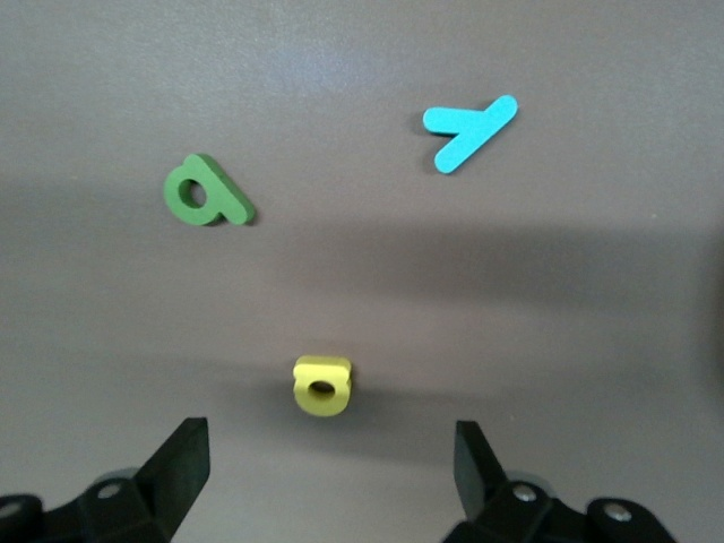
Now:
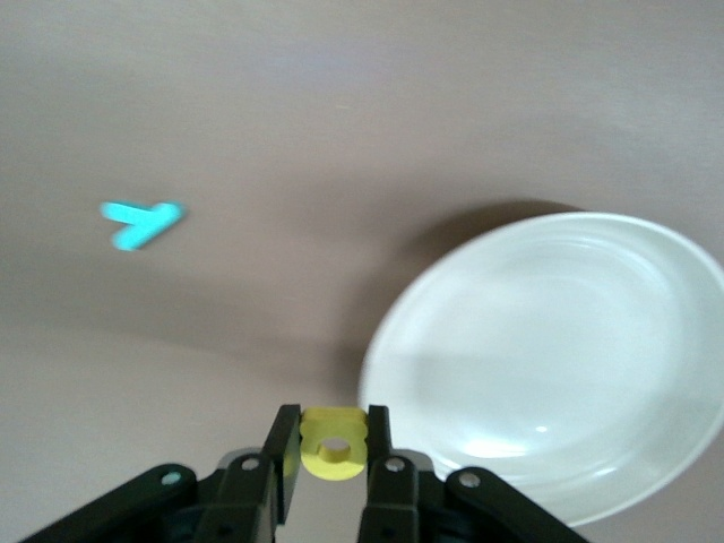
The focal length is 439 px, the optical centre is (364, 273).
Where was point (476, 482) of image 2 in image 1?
on the gripper
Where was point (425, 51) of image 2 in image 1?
out of view
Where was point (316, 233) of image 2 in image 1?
[699, 112]
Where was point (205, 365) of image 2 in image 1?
[532, 331]
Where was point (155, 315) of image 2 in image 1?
[470, 265]
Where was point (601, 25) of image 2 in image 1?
out of view
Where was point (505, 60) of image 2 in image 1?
out of view
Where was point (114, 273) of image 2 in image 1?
[420, 213]
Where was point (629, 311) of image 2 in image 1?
out of view
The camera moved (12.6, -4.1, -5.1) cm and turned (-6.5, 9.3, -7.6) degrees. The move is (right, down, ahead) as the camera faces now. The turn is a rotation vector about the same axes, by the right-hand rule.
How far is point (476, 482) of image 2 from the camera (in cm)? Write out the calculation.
Match in image 1: it moves with the camera, so can't triangulate
Estimated depth ≈ 10.7 cm
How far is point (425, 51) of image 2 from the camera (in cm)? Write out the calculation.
Match in image 1: out of view, so can't triangulate
Estimated depth ≈ 19.0 cm
